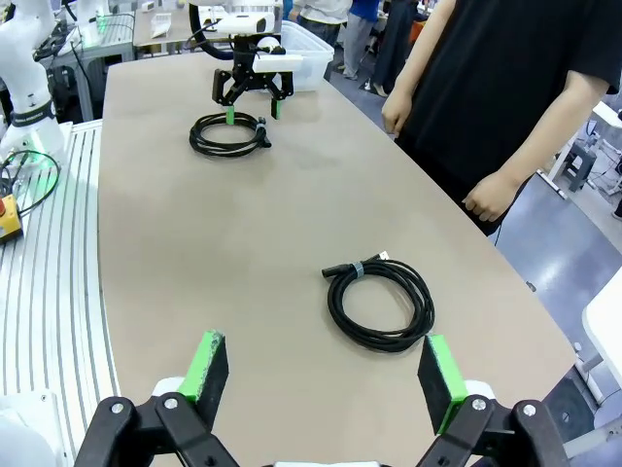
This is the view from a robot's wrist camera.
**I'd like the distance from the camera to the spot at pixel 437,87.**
About 30.2 inches

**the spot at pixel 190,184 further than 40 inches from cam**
No

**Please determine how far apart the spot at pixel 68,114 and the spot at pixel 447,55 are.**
About 91.4 inches

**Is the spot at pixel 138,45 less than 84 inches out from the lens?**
Yes

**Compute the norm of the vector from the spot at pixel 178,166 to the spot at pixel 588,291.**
About 96.8 inches

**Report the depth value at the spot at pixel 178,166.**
About 22.2 inches

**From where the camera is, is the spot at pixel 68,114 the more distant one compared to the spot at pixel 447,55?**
Yes

